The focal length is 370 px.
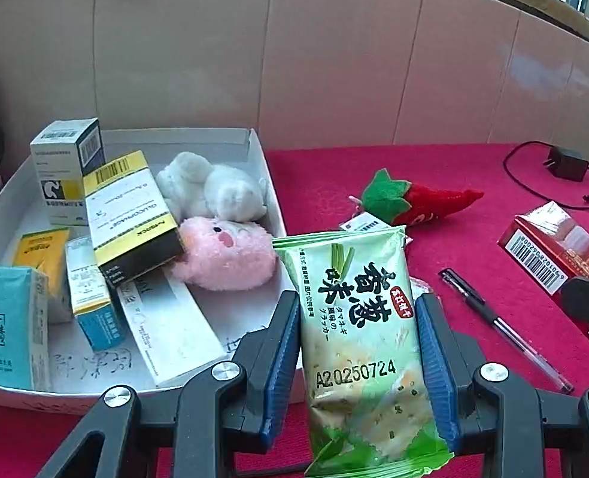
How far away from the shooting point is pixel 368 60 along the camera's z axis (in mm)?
420

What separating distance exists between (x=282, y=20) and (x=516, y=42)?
38.3 centimetres

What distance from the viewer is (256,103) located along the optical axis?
16.47 inches

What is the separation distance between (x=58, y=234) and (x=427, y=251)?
12.19 inches

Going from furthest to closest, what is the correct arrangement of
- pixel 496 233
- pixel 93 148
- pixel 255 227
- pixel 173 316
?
pixel 496 233
pixel 93 148
pixel 255 227
pixel 173 316

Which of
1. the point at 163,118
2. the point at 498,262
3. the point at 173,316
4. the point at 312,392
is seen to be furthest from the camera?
the point at 163,118

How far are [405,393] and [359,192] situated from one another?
0.308 meters

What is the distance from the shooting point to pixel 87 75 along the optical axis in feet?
1.098

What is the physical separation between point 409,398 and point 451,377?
0.097 ft

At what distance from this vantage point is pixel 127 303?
202 millimetres

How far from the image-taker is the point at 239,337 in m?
0.229

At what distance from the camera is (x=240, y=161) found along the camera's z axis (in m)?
0.412

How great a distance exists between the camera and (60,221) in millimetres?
288

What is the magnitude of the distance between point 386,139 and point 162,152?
0.304 metres

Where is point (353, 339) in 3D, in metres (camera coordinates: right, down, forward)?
(0.017, 0.031, 0.109)

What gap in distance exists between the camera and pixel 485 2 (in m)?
0.400

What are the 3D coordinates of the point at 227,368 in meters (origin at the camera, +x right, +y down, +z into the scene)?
(-0.017, 0.031, 0.085)

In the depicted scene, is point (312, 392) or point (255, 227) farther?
point (255, 227)

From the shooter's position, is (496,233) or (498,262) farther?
(496,233)

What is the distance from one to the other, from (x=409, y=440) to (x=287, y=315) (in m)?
0.053

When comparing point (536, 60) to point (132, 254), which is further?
point (536, 60)

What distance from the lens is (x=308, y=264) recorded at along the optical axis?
125 millimetres

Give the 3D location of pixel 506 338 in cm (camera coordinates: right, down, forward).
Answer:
(15.2, 7.6, 23.2)
